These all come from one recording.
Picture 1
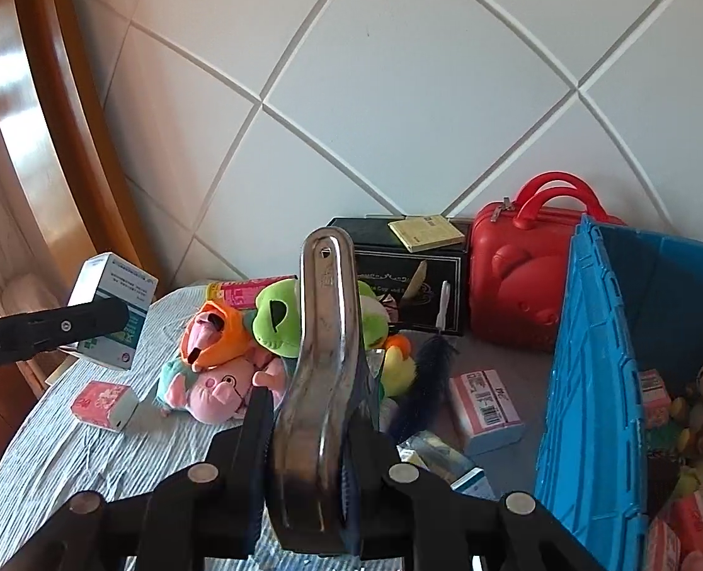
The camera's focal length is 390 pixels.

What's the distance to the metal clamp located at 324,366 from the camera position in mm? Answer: 114mm
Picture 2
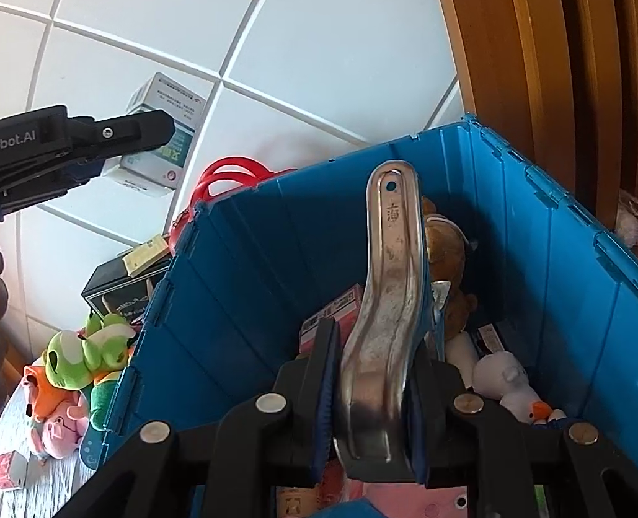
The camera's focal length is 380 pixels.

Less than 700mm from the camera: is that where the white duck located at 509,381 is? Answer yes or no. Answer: Yes
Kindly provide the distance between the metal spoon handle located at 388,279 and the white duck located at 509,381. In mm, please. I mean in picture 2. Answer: 332mm
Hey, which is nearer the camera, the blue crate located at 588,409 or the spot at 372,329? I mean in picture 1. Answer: The blue crate located at 588,409
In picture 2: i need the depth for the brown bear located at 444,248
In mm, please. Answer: 424mm
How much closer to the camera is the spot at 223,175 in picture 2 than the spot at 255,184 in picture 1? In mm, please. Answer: 203mm
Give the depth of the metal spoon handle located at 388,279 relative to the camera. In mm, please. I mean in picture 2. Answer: 120mm
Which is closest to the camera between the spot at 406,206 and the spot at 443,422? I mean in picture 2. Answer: The spot at 443,422
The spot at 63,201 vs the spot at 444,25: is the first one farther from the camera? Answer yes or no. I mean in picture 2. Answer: Yes
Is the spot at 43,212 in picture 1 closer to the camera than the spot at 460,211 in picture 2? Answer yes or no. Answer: No
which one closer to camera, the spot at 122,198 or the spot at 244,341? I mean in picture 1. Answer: The spot at 244,341
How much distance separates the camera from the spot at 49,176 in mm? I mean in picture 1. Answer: 798mm
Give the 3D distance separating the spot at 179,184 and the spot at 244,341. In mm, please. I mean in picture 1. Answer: 510mm
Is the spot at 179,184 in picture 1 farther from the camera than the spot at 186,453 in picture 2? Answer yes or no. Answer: Yes
